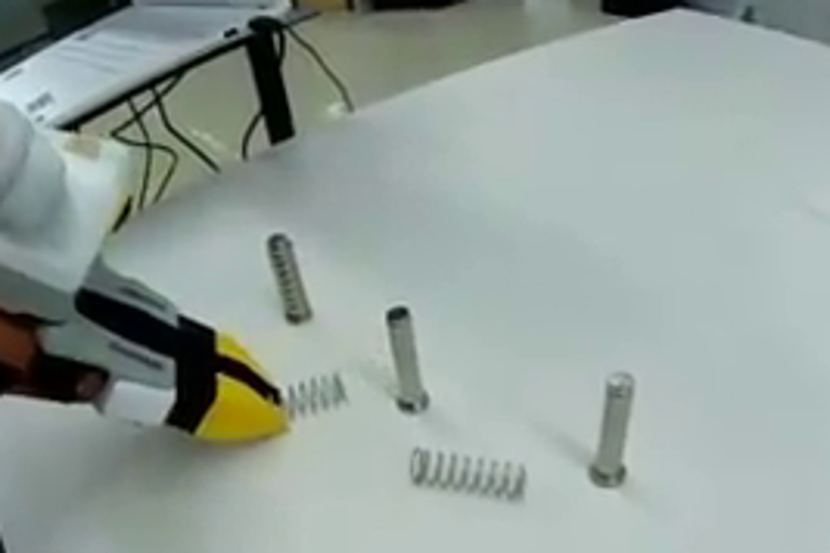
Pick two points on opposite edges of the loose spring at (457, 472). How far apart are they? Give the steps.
True span ≈ 5.5 cm
Endpoints: (408, 464), (524, 484)
Apparent span = √((524 - 408)² + (484 - 464)²) = 118 px
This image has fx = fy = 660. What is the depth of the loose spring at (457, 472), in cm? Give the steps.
Depth = focal length · true span / apparent span = 660 · 5.5 / 118 = 30.8 cm
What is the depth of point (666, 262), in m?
0.400
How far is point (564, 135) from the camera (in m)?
0.568
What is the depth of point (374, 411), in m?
0.338
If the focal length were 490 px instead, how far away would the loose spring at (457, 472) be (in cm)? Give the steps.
Depth = focal length · true span / apparent span = 490 · 5.5 / 118 = 22.8 cm
